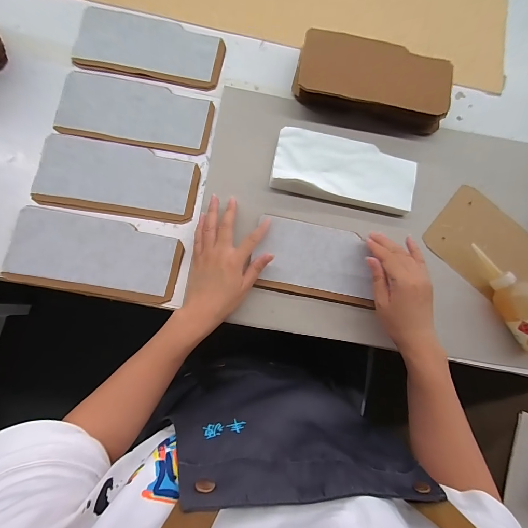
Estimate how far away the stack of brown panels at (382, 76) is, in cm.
46.3
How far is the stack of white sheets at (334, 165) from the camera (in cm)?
44.7
